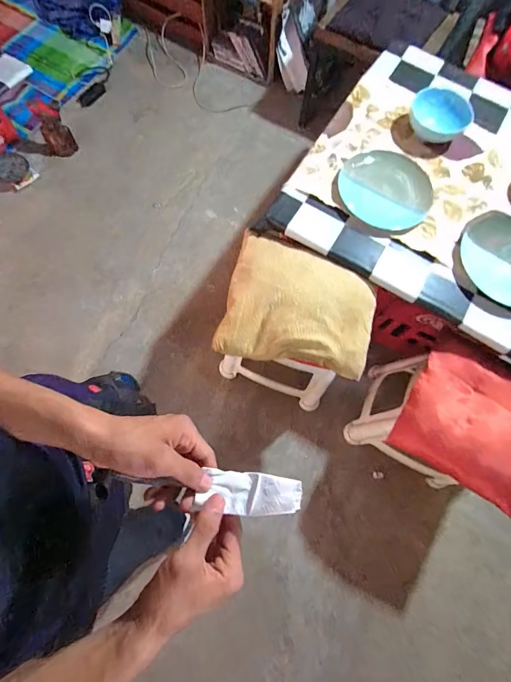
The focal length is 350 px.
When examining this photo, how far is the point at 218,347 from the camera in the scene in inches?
34.93

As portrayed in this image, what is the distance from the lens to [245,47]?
1629 millimetres

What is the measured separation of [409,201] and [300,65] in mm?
1159

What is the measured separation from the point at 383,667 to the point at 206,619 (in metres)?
0.56

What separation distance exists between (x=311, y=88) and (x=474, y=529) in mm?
1936

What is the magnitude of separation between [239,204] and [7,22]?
1.46 metres

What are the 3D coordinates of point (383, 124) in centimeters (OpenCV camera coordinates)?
(37.9, -64.1, 104.9)

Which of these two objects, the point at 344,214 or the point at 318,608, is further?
the point at 318,608

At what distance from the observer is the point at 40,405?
30.4 centimetres

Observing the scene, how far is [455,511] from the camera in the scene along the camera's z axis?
1.25m

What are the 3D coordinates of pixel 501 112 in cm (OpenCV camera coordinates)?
(74.2, -68.9, 107.0)

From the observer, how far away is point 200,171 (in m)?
1.59

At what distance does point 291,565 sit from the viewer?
1162 millimetres

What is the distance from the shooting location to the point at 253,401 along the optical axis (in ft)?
4.34

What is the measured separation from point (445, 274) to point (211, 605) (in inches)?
35.25

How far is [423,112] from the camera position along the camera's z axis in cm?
100.0

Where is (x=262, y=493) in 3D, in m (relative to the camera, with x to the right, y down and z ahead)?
(0.006, 0.137, 0.318)

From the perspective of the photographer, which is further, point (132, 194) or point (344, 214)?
point (132, 194)

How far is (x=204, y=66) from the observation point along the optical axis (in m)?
1.75

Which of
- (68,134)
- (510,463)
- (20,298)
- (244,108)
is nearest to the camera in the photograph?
(510,463)

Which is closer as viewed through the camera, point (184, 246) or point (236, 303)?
point (236, 303)

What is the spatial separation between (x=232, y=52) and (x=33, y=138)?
1015mm

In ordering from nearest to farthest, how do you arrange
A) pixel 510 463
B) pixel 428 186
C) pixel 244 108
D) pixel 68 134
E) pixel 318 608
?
pixel 510 463
pixel 428 186
pixel 318 608
pixel 68 134
pixel 244 108
